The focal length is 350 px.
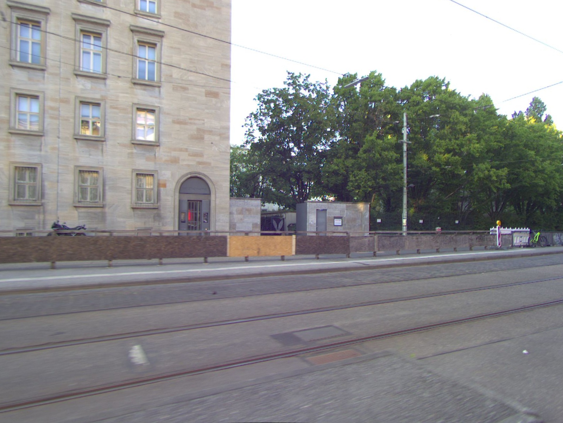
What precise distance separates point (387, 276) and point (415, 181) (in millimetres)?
26900

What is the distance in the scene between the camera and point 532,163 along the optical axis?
33.3 meters

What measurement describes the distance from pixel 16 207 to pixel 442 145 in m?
31.6

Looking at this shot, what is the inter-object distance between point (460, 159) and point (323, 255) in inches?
1090

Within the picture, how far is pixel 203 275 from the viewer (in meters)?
8.76

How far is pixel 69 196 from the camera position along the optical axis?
21056 mm

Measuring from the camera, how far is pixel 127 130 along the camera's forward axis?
2241 cm

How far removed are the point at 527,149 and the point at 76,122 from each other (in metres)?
37.7

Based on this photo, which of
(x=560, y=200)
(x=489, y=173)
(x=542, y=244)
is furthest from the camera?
(x=560, y=200)

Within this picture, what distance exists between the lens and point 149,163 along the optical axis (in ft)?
75.3

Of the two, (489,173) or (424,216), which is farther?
(424,216)

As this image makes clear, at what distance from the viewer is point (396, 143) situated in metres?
35.5

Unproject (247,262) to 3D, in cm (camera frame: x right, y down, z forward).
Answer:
(-109, 155, 1094)

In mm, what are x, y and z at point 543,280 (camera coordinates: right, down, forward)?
(6589, 1676, 8950)

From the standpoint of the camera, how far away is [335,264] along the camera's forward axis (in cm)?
1098

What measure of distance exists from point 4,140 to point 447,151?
104ft

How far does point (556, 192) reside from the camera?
43375 mm

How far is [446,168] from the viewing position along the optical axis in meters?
31.6

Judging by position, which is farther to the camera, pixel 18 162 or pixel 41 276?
pixel 18 162

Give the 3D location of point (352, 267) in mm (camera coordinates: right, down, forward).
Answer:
(2249, 1726, 11131)

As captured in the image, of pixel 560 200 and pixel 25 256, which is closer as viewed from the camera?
pixel 25 256

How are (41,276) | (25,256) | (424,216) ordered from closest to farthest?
(41,276), (25,256), (424,216)

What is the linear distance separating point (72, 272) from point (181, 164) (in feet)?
52.9
